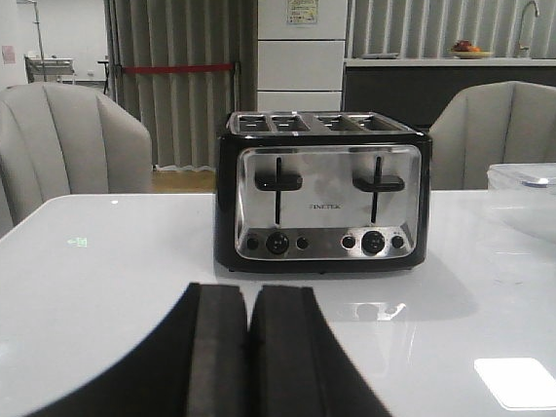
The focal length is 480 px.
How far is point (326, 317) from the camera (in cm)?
50.1
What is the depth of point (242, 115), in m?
0.709
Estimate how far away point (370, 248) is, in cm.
57.0
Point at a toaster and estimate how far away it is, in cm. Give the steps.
Pixel: (322, 191)
Opposite edges: (216, 192), (428, 192)
Size in pixels = 428 - 216 = 212 px
True size ≈ 24.9 cm
Depth = focal length × true size / size in pixels = 480 × 24.9 / 212 = 56.4 cm
